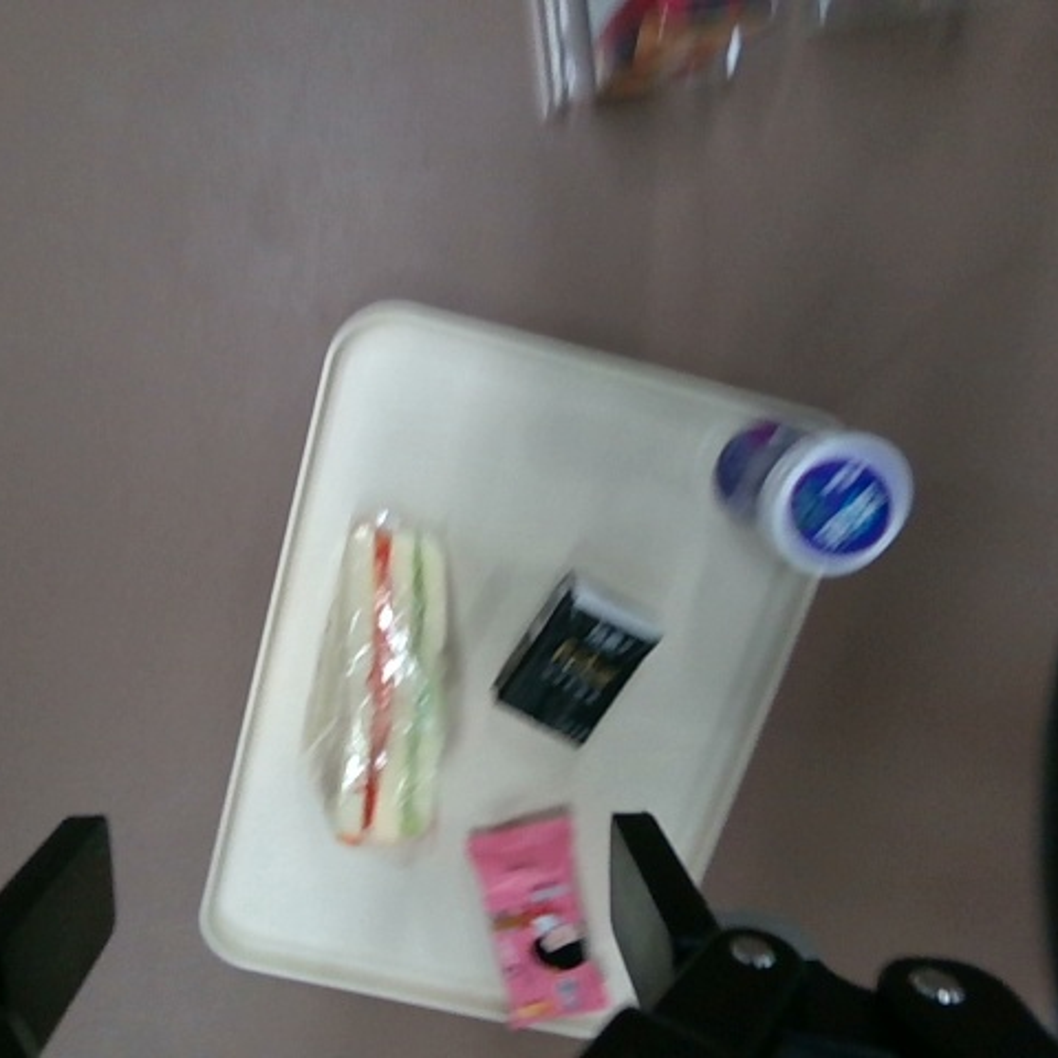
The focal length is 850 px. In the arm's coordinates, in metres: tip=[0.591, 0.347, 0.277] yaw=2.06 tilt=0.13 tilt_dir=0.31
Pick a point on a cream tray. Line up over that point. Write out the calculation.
Cream tray: at (435, 419)
Going straight down, the gripper lands at: (416, 495)
Gap right in the picture ≈ 0.010 m
Gap up in the picture ≈ 0.038 m
Picture right, in the arm's axes = (cos(yaw), sin(yaw)) = (cos(2.06), sin(2.06)) = (-0.470, 0.883)
Picture up, in the arm's axes = (-sin(yaw), cos(yaw)) = (-0.883, -0.470)
Move = gap right × picture right + gap up × picture up = 0.010 × (-0.470, 0.883) + 0.038 × (-0.883, -0.470) = (-0.038, -0.009) m
Target = tip + move = (0.591, 0.347) + (-0.038, -0.009) = (0.553, 0.338) m
Length of the move = √((-0.038)² + (-0.009)²) = 0.039 m
Already lined up (within 0.02 m)? 0.039 ≥ 0.02, so no
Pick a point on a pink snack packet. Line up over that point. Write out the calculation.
Pink snack packet: at (538, 942)
Going straight down, the gripper lands at: (416, 495)
Gap right in the picture ≈ 0.063 m
Gap up in the picture ≈ -0.252 m
Picture right, in the arm's axes = (cos(yaw), sin(yaw)) = (cos(2.06), sin(2.06)) = (-0.470, 0.883)
Picture up, in the arm's axes = (-sin(yaw), cos(yaw)) = (-0.883, -0.470)
Move = gap right × picture right + gap up × picture up = 0.063 × (-0.470, 0.883) + (-0.252) × (-0.883, -0.470) = (0.193, 0.174) m
Target = tip + move = (0.591, 0.347) + (0.193, 0.174) = (0.784, 0.521) m
Length of the move = √(0.193² + 0.174²) = 0.260 m
Already lined up (within 0.02 m)? 0.260 ≥ 0.02, so no
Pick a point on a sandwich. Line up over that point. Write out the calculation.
Sandwich: at (389, 679)
Going straight down, the gripper lands at: (416, 495)
Gap right in the picture ≈ -0.015 m
Gap up in the picture ≈ -0.090 m
Picture right, in the arm's axes = (cos(yaw), sin(yaw)) = (cos(2.06), sin(2.06)) = (-0.470, 0.883)
Picture up, in the arm's axes = (-sin(yaw), cos(yaw)) = (-0.883, -0.470)
Move = gap right × picture right + gap up × picture up = -0.015 × (-0.470, 0.883) + (-0.090) × (-0.883, -0.470) = (0.087, 0.029) m
Target = tip + move = (0.591, 0.347) + (0.087, 0.029) = (0.678, 0.376) m
Length of the move = √(0.087² + 0.029²) = 0.092 m
Already lined up (within 0.02 m)? 0.092 ≥ 0.02, so no
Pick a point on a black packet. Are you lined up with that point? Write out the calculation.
Black packet: at (574, 657)
Going straight down, the gripper lands at: (416, 495)
Gap right in the picture ≈ 0.077 m
Gap up in the picture ≈ -0.077 m
Picture right, in the arm's axes = (cos(yaw), sin(yaw)) = (cos(2.06), sin(2.06)) = (-0.470, 0.883)
Picture up, in the arm's axes = (-sin(yaw), cos(yaw)) = (-0.883, -0.470)
Move = gap right × picture right + gap up × picture up = 0.077 × (-0.470, 0.883) + (-0.077) × (-0.883, -0.470) = (0.032, 0.104) m
Target = tip + move = (0.591, 0.347) + (0.032, 0.104) = (0.623, 0.451) m
Length of the move = √(0.032² + 0.104²) = 0.109 m
Lined up (within 0.02 m)? 0.109 ≥ 0.02, so no
